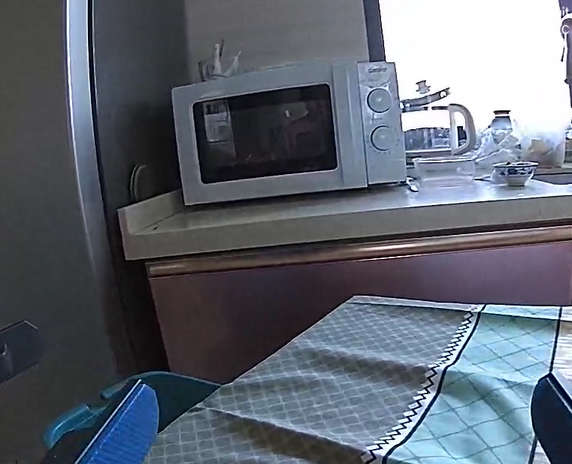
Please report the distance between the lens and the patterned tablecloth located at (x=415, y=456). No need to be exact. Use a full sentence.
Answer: The patterned tablecloth located at (x=415, y=456) is at a depth of 24 cm.
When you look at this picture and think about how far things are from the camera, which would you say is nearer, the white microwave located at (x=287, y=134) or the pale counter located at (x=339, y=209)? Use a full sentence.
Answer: Measured from the camera, the closer of the white microwave located at (x=287, y=134) and the pale counter located at (x=339, y=209) is the pale counter.
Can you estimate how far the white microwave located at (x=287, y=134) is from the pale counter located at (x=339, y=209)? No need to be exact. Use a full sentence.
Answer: Measured in 3D, the distance from the pale counter located at (x=339, y=209) to the white microwave located at (x=287, y=134) is 23 cm.
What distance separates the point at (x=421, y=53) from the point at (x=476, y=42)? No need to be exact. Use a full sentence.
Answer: The distance of the point at (x=421, y=53) from the point at (x=476, y=42) is about 18 cm.
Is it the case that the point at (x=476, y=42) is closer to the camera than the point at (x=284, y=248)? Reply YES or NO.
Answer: NO.
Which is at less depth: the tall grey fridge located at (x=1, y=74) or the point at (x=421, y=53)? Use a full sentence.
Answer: Checking the tall grey fridge located at (x=1, y=74) against the point at (x=421, y=53), the one with less depth is the tall grey fridge located at (x=1, y=74).
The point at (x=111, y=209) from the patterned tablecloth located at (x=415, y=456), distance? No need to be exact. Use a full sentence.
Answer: The vector from the point at (x=111, y=209) to the patterned tablecloth located at (x=415, y=456) has a length of 67 cm.
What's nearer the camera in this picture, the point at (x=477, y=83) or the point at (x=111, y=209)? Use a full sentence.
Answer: Looking at the point at (x=477, y=83) and the point at (x=111, y=209), what sits nearer the lens is the point at (x=111, y=209).
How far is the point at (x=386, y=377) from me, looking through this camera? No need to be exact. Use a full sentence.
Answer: The point at (x=386, y=377) lies at roughly 35 cm from the camera.
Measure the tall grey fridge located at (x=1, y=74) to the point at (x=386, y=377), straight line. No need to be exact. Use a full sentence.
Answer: The actual distance between the tall grey fridge located at (x=1, y=74) and the point at (x=386, y=377) is close to 73 cm.
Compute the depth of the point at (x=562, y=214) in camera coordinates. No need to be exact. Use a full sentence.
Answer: The distance from the camera to the point at (x=562, y=214) comes out to 65 cm.
